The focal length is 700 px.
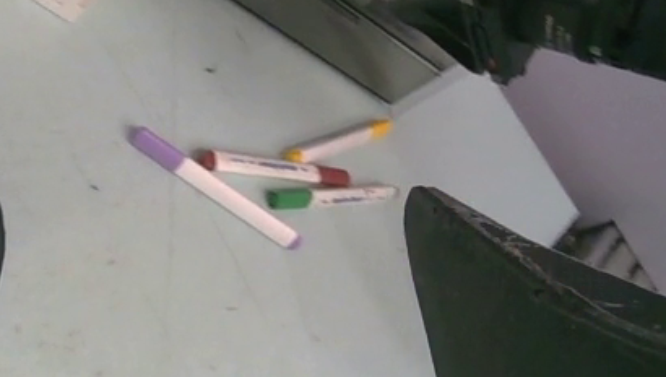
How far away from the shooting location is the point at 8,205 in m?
0.317

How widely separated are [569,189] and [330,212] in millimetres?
385

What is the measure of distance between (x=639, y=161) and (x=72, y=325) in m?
0.606

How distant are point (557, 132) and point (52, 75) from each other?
565 mm

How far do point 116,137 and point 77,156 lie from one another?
29 millimetres

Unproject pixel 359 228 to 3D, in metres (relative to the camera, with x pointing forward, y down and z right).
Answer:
(0.497, 0.027, 0.016)

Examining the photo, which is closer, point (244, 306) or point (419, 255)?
point (419, 255)

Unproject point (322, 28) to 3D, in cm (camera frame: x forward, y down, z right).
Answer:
(51.2, -11.8, -0.9)

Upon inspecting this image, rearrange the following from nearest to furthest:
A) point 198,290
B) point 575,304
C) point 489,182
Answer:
point 575,304 < point 198,290 < point 489,182

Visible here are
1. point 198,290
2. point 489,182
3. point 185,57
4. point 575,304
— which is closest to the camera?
point 575,304

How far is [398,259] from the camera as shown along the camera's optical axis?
0.513m

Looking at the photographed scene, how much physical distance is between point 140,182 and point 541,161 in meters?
0.474

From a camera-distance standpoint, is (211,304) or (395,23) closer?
(211,304)

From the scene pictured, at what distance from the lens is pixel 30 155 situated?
0.335 m

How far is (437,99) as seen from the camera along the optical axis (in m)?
0.645

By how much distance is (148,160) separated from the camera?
38.9 centimetres

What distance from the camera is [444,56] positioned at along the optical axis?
53.2cm

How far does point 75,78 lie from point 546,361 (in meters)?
0.336

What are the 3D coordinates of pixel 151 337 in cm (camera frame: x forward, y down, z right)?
(34.9, 7.5, -9.2)

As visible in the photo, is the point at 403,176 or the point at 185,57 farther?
the point at 403,176

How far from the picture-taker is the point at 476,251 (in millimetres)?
116

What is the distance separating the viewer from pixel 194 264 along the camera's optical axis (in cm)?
38.5

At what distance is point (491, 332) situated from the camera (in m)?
0.112
